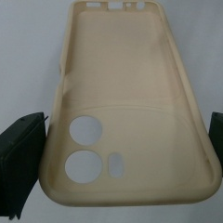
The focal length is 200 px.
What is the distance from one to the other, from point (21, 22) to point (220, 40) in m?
0.26

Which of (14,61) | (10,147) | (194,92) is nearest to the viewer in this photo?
(10,147)

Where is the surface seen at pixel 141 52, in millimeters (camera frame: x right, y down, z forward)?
(21, -41, 140)

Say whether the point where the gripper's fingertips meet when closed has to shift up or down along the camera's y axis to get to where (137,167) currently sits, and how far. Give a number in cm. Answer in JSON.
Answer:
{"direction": "down", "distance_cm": 1.8}

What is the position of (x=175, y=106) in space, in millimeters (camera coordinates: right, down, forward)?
(32, -3, 104)

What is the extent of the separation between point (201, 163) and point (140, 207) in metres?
0.12

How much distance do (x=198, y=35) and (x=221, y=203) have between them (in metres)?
0.17

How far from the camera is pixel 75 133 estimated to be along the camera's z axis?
8.70 inches

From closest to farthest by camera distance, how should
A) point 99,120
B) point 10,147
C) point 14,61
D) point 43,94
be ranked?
point 10,147, point 99,120, point 43,94, point 14,61

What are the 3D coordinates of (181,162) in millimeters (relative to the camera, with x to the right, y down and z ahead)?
(30, 22, 87)

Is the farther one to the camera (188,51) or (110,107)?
(188,51)

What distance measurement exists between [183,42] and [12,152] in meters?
0.22

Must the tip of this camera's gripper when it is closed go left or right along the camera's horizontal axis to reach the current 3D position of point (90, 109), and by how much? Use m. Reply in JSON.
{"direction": "left", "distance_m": 0.017}

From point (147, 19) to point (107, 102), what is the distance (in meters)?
0.10

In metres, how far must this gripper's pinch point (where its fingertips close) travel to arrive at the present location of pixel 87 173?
0.12

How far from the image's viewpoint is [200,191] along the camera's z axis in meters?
0.08

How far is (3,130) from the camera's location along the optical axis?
241mm

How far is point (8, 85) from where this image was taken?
25.7 centimetres

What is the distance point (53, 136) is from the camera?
0.09 meters

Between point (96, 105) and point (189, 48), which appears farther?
point (189, 48)

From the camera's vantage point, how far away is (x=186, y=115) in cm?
10.0

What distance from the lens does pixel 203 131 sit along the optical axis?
0.297ft

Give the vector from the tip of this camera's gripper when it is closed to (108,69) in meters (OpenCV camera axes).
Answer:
(-0.009, -0.033, 0.013)

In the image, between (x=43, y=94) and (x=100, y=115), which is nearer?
(x=100, y=115)

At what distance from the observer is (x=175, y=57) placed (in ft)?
0.42

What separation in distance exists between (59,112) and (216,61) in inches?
7.28

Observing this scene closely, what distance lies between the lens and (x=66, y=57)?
0.417 feet
